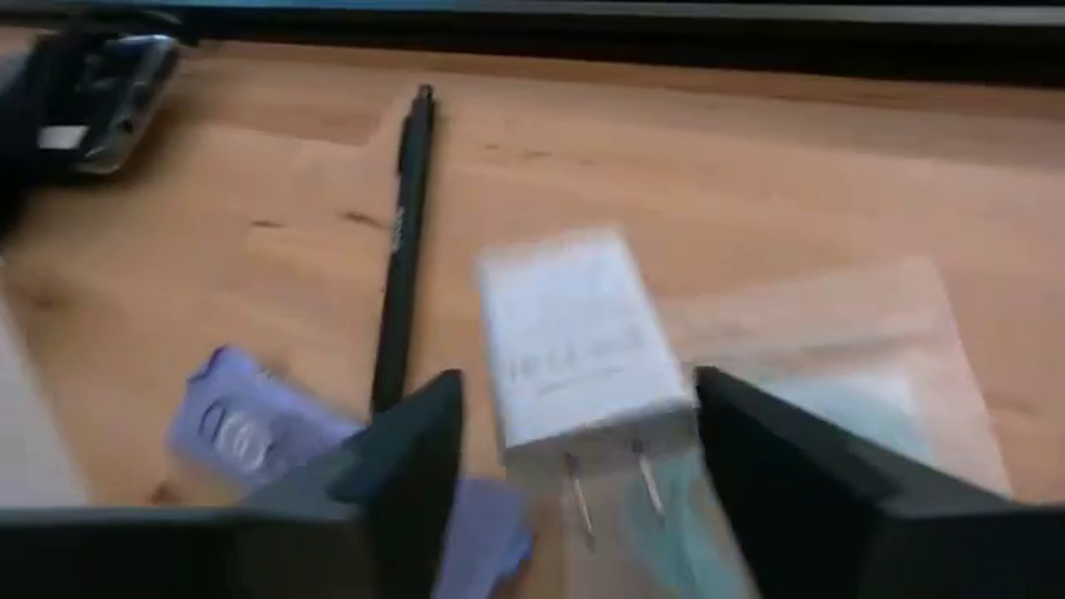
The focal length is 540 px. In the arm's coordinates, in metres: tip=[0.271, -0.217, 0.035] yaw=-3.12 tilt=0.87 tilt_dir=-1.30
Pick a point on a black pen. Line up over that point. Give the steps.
Black pen: pixel (403, 233)
Spot straight below the gripper: (618, 442)
Offset right in the picture ≈ -0.071 m
Offset up in the picture ≈ 0.078 m
Picture right, in the arm's axes = (cos(yaw), sin(yaw)) = (cos(-3.12), sin(-3.12)) = (-1.000, -0.022)
Picture up, in the arm's axes = (-sin(yaw), cos(yaw)) = (0.022, -1.000)
Move = offset right × picture right + offset up × picture up = -0.071 × (-1.000, -0.022) + 0.078 × (0.022, -1.000) = (0.073, -0.076) m
Target = tip + move = (0.271, -0.217) + (0.073, -0.076) = (0.344, -0.293) m
Length of the move = √(0.073² + (-0.076)²) = 0.105 m
Lined up already (within 0.02 m)? 0.105 ≥ 0.02, so no
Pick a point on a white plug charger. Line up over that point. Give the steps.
White plug charger: pixel (566, 333)
Spot straight below the gripper: (618, 442)
Offset right in the picture ≈ -0.003 m
Offset up in the picture ≈ 0.012 m
Picture right, in the arm's axes = (cos(yaw), sin(yaw)) = (cos(-3.12), sin(-3.12)) = (-1.000, -0.022)
Picture up, in the arm's axes = (-sin(yaw), cos(yaw)) = (0.022, -1.000)
Move = offset right × picture right + offset up × picture up = -0.003 × (-1.000, -0.022) + 0.012 × (0.022, -1.000) = (0.003, -0.012) m
Target = tip + move = (0.271, -0.217) + (0.003, -0.012) = (0.274, -0.229) m
Length of the move = √(0.003² + (-0.012)²) = 0.012 m
Lined up already (within 0.02 m)? 0.012 < 0.02, so yes
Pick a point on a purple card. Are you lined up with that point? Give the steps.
Purple card: pixel (250, 430)
Spot straight below the gripper: (618, 442)
Offset right in the picture ≈ -0.118 m
Offset up in the picture ≈ 0.010 m
Picture right, in the arm's axes = (cos(yaw), sin(yaw)) = (cos(-3.12), sin(-3.12)) = (-1.000, -0.022)
Picture up, in the arm's axes = (-sin(yaw), cos(yaw)) = (0.022, -1.000)
Move = offset right × picture right + offset up × picture up = -0.118 × (-1.000, -0.022) + 0.010 × (0.022, -1.000) = (0.118, -0.007) m
Target = tip + move = (0.271, -0.217) + (0.118, -0.007) = (0.389, -0.224) m
Length of the move = √(0.118² + (-0.007)²) = 0.118 m
Lined up (within 0.02 m)? 0.118 ≥ 0.02, so no
